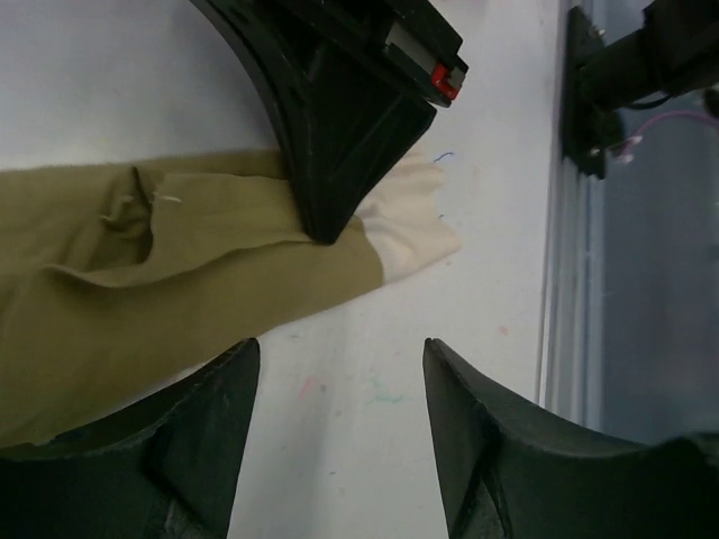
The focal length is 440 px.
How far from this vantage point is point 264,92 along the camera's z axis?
0.175 metres

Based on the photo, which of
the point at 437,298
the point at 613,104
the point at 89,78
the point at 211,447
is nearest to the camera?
the point at 211,447

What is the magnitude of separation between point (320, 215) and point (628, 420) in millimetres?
382

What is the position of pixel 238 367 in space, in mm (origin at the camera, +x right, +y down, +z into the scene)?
(-35, 26, 121)

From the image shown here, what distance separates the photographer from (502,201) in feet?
1.143

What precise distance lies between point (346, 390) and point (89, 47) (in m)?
0.188

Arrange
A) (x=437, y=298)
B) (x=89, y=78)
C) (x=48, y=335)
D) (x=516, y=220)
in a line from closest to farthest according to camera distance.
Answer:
1. (x=48, y=335)
2. (x=89, y=78)
3. (x=437, y=298)
4. (x=516, y=220)

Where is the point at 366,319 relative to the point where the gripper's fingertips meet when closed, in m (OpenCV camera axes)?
(0.008, 0.001, 0.092)

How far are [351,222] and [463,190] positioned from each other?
0.116 meters

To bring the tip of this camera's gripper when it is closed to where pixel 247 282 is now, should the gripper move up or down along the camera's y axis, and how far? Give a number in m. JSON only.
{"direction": "up", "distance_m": 0.020}

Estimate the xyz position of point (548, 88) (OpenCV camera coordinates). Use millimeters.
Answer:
(185, -188, 441)

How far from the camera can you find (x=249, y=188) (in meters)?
0.201

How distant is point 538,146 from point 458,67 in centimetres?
26.7

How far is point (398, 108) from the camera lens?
181 mm

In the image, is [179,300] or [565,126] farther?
[565,126]

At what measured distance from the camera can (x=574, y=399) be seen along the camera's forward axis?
1.180 feet

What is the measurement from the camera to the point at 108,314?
0.516 ft

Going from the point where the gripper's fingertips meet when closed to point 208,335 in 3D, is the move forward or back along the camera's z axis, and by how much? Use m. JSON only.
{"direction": "forward", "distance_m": 0.031}

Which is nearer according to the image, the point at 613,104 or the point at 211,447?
the point at 211,447

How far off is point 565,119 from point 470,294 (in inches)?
10.16

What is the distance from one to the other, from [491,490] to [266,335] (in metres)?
0.143

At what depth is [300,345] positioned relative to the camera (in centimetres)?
21.1

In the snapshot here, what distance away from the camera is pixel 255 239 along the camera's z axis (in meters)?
0.197

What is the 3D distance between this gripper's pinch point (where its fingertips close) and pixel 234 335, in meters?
0.061

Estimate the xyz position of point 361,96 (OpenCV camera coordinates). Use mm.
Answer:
(-2, -70, 173)

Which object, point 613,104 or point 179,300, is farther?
point 613,104

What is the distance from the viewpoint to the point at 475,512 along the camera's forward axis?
8.5cm
